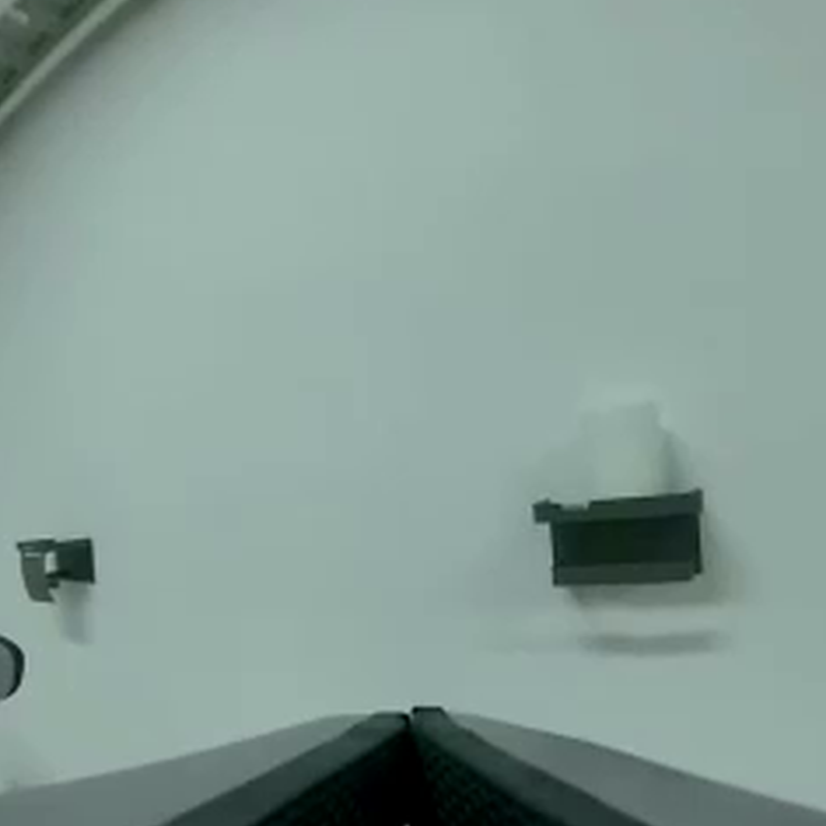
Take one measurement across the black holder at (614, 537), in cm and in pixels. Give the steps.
True size ≈ 16.0 cm
Edges: (553, 546), (696, 536)
Size in the image = √((696 - 553)² + (546 - 536)²) = 143 px
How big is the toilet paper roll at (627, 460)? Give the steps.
True size ≈ 8.9 cm
Edges: (622, 404), (630, 494)
Size in the image = √((630 - 622)² + (494 - 404)²) = 90 px
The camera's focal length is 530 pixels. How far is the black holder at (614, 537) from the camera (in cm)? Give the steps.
Distance = focal length × true size / size in the image = 530 × 16.0 / 143 = 59.3 cm
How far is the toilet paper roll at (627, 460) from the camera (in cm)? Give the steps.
Distance = focal length × true size / size in the image = 530 × 8.9 / 90 = 52.4 cm
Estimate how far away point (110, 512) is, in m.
0.977
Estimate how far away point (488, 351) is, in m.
0.645
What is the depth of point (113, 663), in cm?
96.1
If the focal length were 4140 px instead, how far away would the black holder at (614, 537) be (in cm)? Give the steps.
Distance = focal length × true size / size in the image = 4140 × 16.0 / 143 = 463.2 cm
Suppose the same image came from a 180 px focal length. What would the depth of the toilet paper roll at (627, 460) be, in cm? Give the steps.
Distance = focal length × true size / size in the image = 180 × 8.9 / 90 = 17.8 cm
